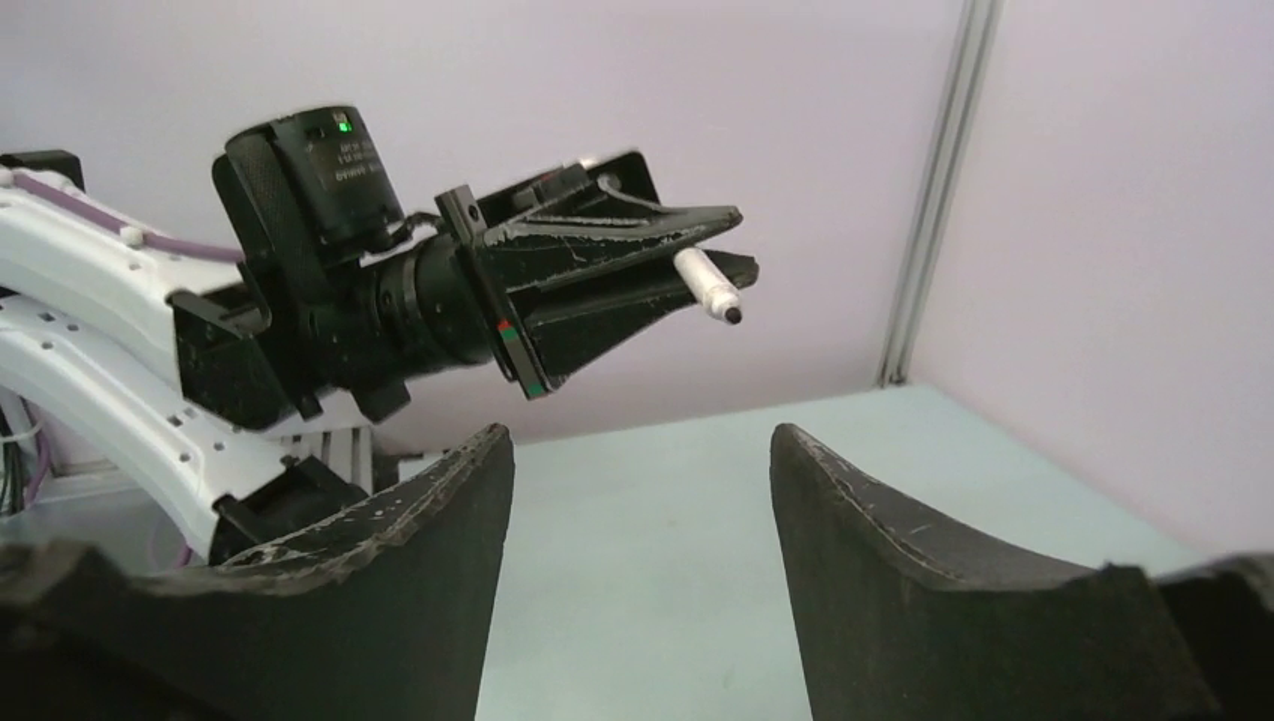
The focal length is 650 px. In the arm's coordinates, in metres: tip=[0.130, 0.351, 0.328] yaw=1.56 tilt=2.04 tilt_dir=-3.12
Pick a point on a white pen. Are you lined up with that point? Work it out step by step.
White pen: at (714, 292)
Spot straight below the gripper: below the picture
Gap right in the picture ≈ 0.018 m
Gap up in the picture ≈ 0.028 m
Picture right, in the arm's axes = (cos(yaw), sin(yaw)) = (cos(1.56), sin(1.56)) = (0.011, 1.000)
Picture up, in the arm's axes = (-sin(yaw), cos(yaw)) = (-1.000, 0.011)
Move = gap right × picture right + gap up × picture up = 0.018 × (0.011, 1.000) + 0.028 × (-1.000, 0.011) = (-0.028, 0.018) m
Goal = tip + move = (0.130, 0.351) + (-0.028, 0.018) = (0.102, 0.369) m
Distance to move = √((-0.028)² + 0.018²) = 0.033 m
Lined up (within 0.02 m)? 0.033 ≥ 0.02, so no
